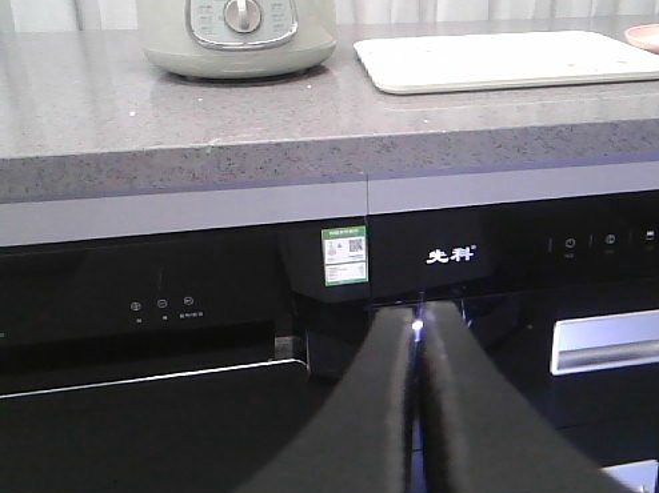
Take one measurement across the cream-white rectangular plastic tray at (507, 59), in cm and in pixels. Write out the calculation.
Real span ≈ 37.5 cm
Edges: (366, 67), (649, 53)
Span in pixels = √((649 - 366)² + (67 - 53)²) = 283 px
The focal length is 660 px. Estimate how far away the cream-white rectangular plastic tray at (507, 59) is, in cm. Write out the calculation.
Depth = focal length · real span / span in pixels = 660 · 37.5 / 283 = 87.5 cm
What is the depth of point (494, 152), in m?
0.646
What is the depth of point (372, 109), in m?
0.694
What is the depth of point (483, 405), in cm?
8.2
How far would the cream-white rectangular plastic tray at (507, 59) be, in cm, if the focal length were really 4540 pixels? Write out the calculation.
Depth = focal length · real span / span in pixels = 4540 · 37.5 / 283 = 601.6 cm
